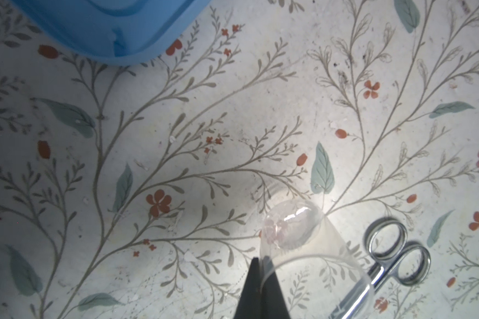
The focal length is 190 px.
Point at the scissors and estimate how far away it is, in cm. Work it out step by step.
Position in the image: (388, 260)
Edges: (391, 217), (402, 284)
Apparent size = √((402 − 391)² + (284 − 217)²) = 68 px
True size ≈ 5.3 cm
Depth = focal length × true size / apparent size = 190 × 5.3 / 68 = 14.8 cm
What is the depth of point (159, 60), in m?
0.107
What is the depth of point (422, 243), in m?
0.141
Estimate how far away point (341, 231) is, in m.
0.132
